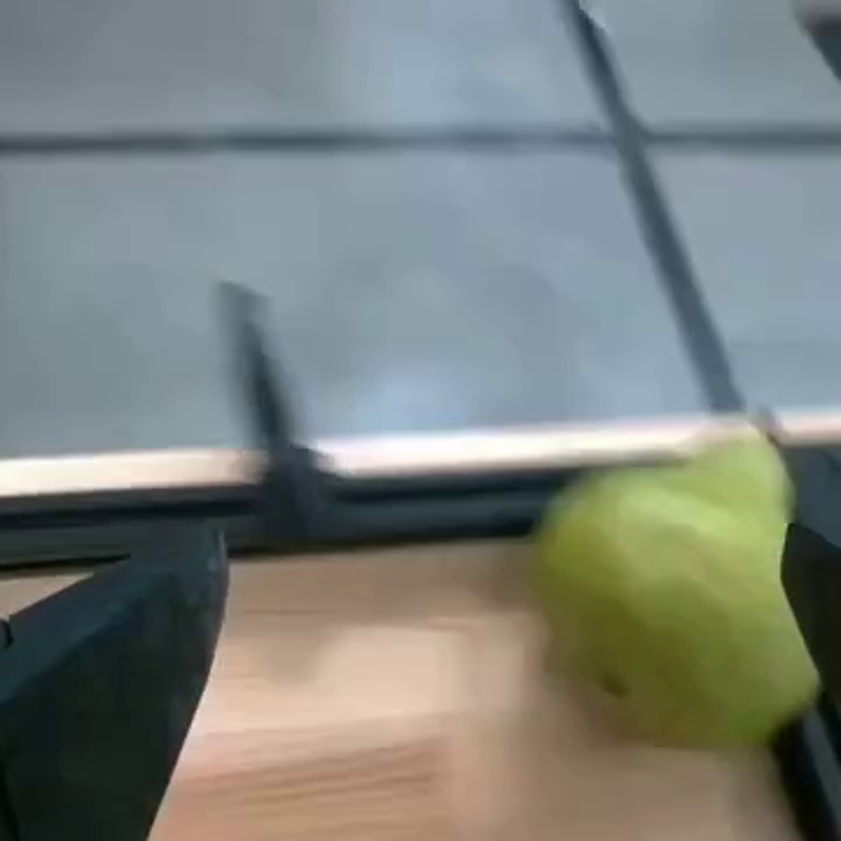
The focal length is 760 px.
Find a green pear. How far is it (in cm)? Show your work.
Position in the image: (683, 592)
Edge pixels: (652, 465), (690, 745)
Apparent span = √((690 - 652)² + (745 - 465)²) = 283 px
Real span ≈ 7.7 cm
Distance from the camera = focal length × real span / apparent span = 760 × 7.7 / 283 = 20.7 cm
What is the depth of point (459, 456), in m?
0.27
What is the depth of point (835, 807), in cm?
20.5
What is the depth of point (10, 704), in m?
0.06
